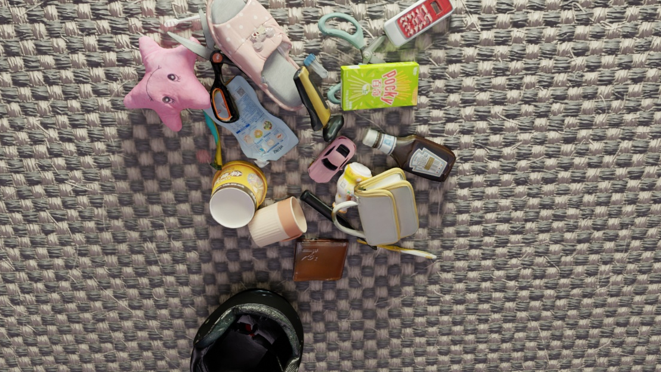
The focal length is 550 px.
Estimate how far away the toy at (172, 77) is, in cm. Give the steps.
Edge pixels: (134, 87), (210, 107)
Real span parallel to the image plane ~ 15.4 cm
Span in the image = sqrt((210 - 134)**2 + (107 - 87)**2) = 79 px
Depth = focal length * real span / span in the image = 550 * 15.4 / 79 = 107.2 cm
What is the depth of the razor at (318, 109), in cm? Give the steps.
Edge pixels: (293, 77), (337, 136)
Real span parallel to the image plane ~ 14.5 cm
Span in the image = sqrt((337 - 293)**2 + (136 - 77)**2) = 74 px
Depth = focal length * real span / span in the image = 550 * 14.5 / 74 = 107.8 cm
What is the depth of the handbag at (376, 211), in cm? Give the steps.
Edge pixels: (335, 226), (414, 191)
Real span parallel to the image plane ~ 18.1 cm
Span in the image = sqrt((414 - 335)**2 + (226 - 191)**2) = 86 px
Depth = focal length * real span / span in the image = 550 * 18.1 / 86 = 115.8 cm
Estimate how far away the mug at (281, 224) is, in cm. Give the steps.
Edge pixels: (249, 233), (303, 213)
Real span parallel to the image plane ~ 12.7 cm
Span in the image = sqrt((303 - 249)**2 + (233 - 213)**2) = 58 px
Depth = focal length * real span / span in the image = 550 * 12.7 / 58 = 120.4 cm
